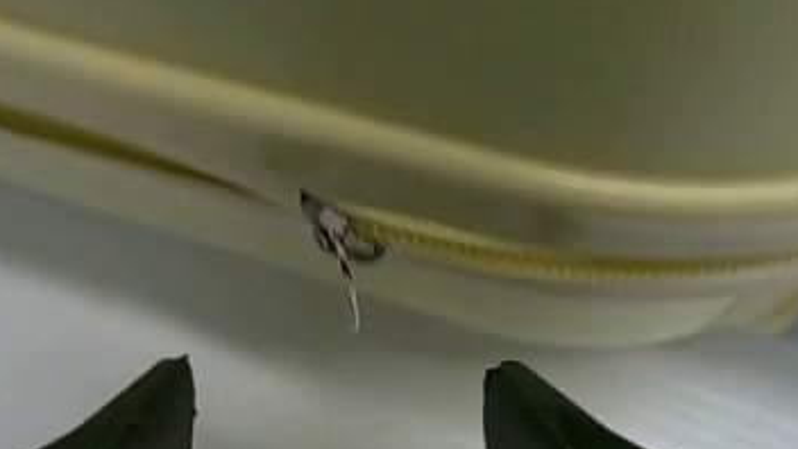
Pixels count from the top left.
L/R offset to the suitcase at column 601, row 21 from the tips? Measure in mm. Answer: Right: 27mm.
Find the distance between the suitcase at column 601, row 21 and the camera. Measure in mm. Answer: 86mm.
